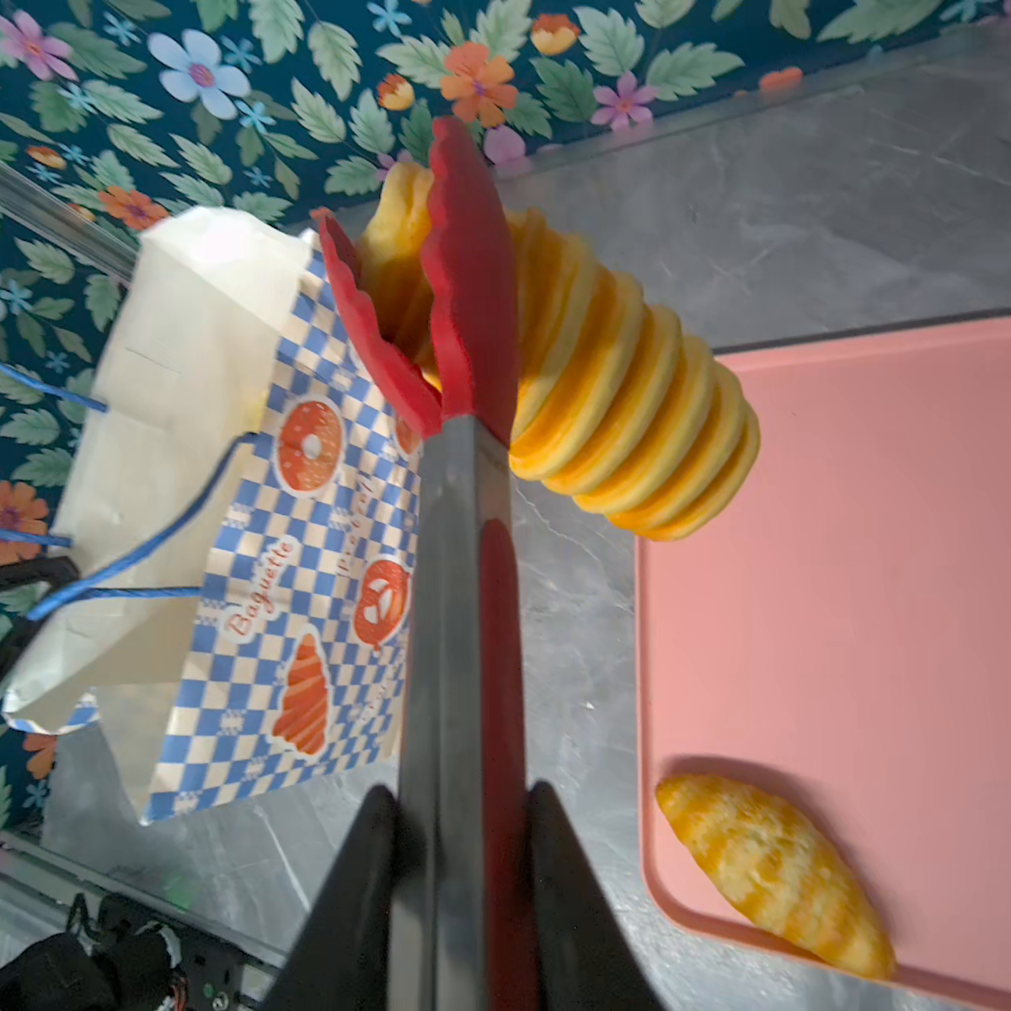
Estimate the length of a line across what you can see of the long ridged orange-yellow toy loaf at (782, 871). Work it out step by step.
Real span ≈ 6.4 cm
Opposite edges: (740, 912), (821, 836)
Span in pixels = √((821 - 740)² + (912 - 836)²) = 111 px
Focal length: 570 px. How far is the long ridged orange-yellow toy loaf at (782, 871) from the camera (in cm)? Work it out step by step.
Distance = focal length × real span / span in pixels = 570 × 6.4 / 111 = 32.9 cm
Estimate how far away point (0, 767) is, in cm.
71.6
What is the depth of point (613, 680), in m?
0.439
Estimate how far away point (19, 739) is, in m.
0.736
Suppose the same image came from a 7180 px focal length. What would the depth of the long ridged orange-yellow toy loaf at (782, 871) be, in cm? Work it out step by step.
Distance = focal length × real span / span in pixels = 7180 × 6.4 / 111 = 414.0 cm
